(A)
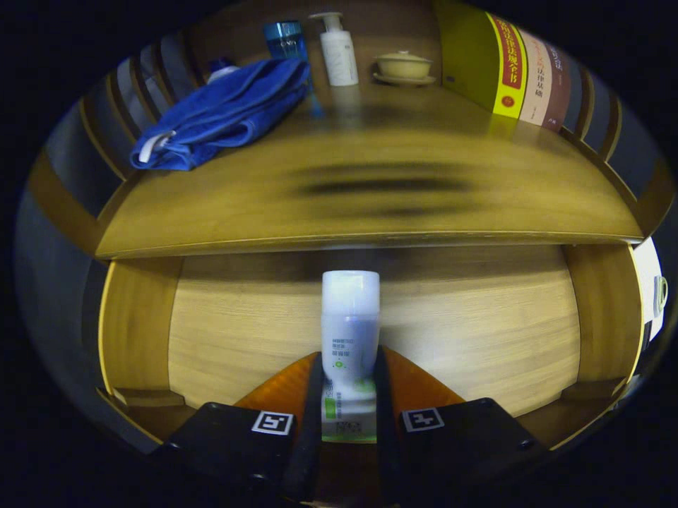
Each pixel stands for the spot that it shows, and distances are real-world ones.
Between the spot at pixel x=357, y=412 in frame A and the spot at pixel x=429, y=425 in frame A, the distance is 5.0 cm.
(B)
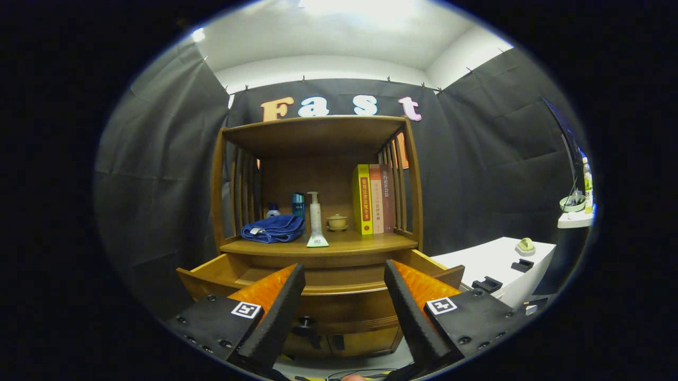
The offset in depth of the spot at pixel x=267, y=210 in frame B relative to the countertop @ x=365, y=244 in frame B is 27.4 cm.
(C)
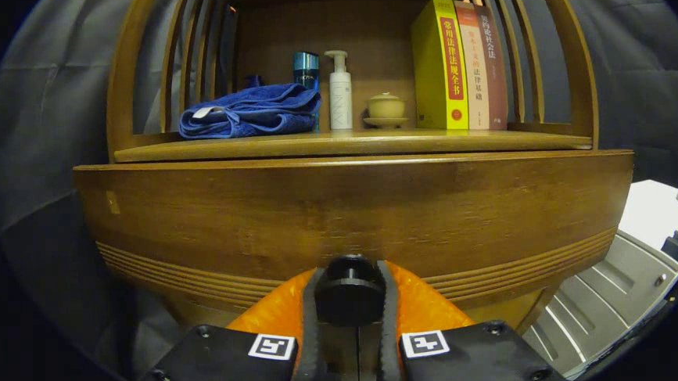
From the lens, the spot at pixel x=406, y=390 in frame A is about 7.7 cm away.
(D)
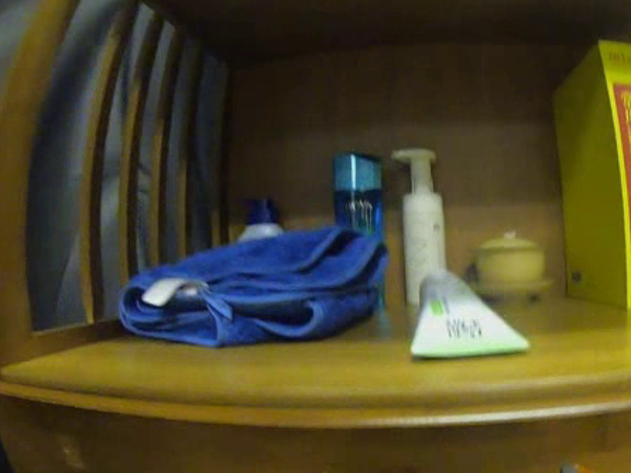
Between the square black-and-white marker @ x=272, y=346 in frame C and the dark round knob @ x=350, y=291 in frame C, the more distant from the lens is the dark round knob.
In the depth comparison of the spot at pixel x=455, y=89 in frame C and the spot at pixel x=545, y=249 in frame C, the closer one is the spot at pixel x=545, y=249 in frame C.
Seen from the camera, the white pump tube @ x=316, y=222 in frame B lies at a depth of 69.8 cm.
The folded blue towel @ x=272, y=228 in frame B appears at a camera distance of 50.0 cm.
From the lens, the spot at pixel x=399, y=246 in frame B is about 41.5 cm away.
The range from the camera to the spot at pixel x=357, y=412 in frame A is 8.5 cm.
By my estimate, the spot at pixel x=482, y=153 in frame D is 57.7 cm from the camera.
